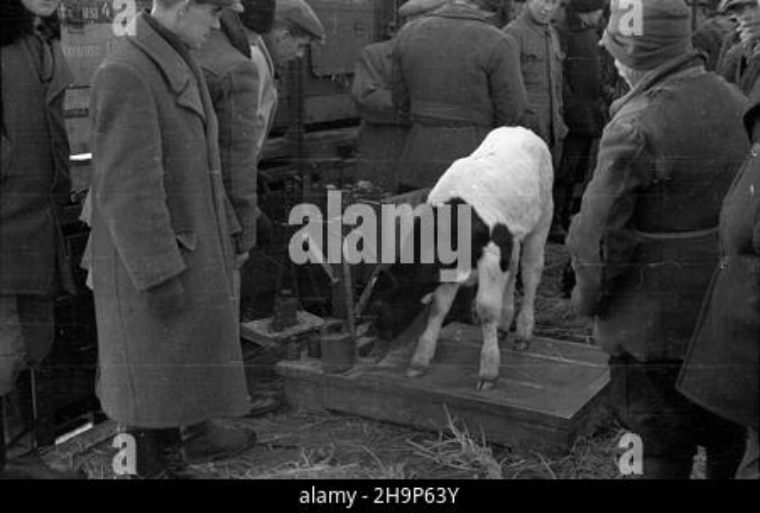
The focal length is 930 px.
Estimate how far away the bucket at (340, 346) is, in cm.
393.4
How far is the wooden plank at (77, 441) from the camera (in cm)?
349.6
